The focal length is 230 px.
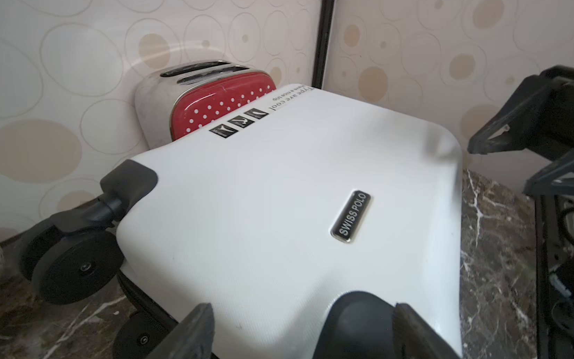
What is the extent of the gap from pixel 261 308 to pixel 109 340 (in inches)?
11.82

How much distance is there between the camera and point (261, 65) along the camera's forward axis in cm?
68.2

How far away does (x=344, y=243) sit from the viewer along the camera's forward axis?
0.161m

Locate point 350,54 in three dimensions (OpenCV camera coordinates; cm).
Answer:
(21.6, -39.3, 78.0)

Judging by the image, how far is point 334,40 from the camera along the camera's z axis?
795mm

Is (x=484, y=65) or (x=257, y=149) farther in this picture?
(x=484, y=65)

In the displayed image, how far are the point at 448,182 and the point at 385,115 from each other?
0.132 m

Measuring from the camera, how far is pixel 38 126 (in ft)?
1.317

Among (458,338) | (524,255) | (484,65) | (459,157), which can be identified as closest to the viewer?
(458,338)

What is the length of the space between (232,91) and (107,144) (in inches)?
10.55

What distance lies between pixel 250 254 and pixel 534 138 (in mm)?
279

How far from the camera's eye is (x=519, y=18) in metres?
0.489

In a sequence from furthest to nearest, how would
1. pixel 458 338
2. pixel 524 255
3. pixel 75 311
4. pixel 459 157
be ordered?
1. pixel 524 255
2. pixel 75 311
3. pixel 459 157
4. pixel 458 338

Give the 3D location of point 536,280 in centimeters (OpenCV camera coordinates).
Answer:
(45.4, 17.1, 39.0)

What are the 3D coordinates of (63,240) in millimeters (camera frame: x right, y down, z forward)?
(-170, 44, 192)

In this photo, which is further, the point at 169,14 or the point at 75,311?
the point at 169,14

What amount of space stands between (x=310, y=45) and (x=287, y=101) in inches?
22.43

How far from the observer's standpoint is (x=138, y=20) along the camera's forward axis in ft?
1.427

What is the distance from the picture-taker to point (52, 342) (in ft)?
1.007

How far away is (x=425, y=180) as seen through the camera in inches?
8.48

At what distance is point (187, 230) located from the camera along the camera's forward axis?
170 millimetres

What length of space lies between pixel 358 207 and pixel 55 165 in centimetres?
52.6

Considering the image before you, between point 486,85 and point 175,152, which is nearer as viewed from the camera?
point 175,152
